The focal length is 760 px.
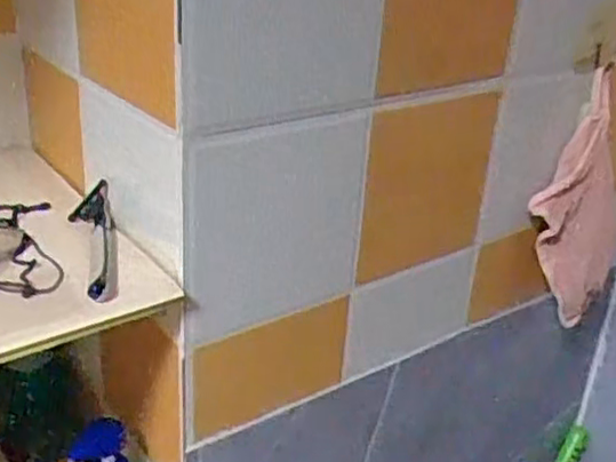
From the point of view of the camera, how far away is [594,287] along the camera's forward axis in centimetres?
77.3

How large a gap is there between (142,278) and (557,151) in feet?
1.421

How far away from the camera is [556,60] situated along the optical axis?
26.19 inches

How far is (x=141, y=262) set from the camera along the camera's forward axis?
0.515m

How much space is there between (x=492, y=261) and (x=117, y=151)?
0.371m

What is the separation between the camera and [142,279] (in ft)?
1.656

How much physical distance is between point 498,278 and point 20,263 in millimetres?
450

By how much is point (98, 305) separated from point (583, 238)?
49.1cm

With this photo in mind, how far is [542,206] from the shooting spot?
2.372ft

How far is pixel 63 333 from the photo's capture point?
1.443 ft

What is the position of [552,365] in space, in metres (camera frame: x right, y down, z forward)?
(0.295, 0.162, 0.927)

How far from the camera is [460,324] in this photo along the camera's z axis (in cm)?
74.3

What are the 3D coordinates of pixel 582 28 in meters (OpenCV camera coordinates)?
(0.251, -0.185, 0.702)

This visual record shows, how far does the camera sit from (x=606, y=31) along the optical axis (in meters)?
0.706

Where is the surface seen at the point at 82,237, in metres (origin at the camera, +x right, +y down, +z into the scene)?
(-0.160, 0.004, 0.538)

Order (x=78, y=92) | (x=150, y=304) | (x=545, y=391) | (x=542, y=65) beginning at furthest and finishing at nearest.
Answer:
(x=545, y=391), (x=542, y=65), (x=78, y=92), (x=150, y=304)

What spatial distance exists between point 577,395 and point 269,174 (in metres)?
0.631

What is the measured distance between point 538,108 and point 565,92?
1.25 inches

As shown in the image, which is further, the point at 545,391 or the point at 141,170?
the point at 545,391

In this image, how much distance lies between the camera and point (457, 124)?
2.133ft

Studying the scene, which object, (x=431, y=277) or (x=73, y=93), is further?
(x=431, y=277)

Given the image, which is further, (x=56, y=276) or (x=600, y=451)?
(x=600, y=451)

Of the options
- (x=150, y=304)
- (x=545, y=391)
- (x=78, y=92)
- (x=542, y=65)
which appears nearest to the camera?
(x=150, y=304)
